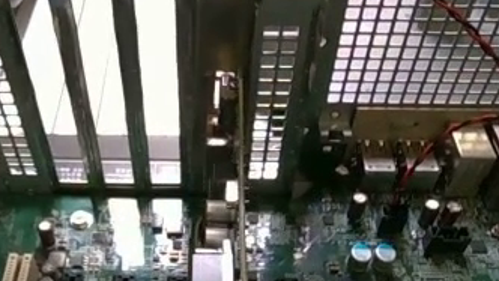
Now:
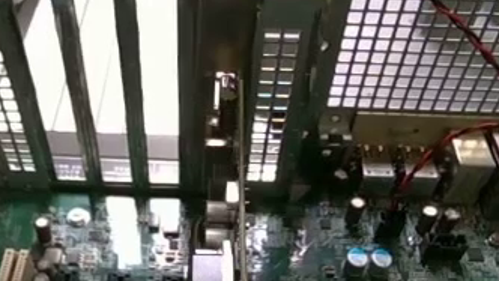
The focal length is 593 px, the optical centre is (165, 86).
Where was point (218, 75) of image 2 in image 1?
[218, 75]
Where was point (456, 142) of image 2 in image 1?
[456, 134]
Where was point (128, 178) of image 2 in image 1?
[130, 179]
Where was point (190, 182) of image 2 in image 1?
[191, 182]
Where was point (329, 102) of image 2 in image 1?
[329, 99]
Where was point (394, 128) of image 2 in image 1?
[394, 123]
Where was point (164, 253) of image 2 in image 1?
[168, 253]
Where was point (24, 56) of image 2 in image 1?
[23, 59]
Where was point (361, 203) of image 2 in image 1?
[363, 198]
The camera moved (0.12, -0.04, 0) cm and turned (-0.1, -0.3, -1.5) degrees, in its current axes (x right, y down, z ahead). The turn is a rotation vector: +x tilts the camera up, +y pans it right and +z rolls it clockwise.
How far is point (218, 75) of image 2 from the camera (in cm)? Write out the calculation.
Match in image 1: (218, 75)
Lens distortion: small
Corrected for the turn = (218, 75) rotated by (0.1, 0.3, 1.5) degrees = (221, 75)
Shift in x = 221 - 218 = 3 px, too small to triangulate
Depth by eye ≈ 20.9 cm
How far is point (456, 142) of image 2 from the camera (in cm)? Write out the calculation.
Match in image 1: (456, 134)
Lens distortion: small
Corrected for the turn = (456, 134) rotated by (0.1, 0.3, 1.5) degrees = (458, 141)
Shift in x = 458 - 456 = 2 px, too small to triangulate
Depth by eye ≈ 24.3 cm
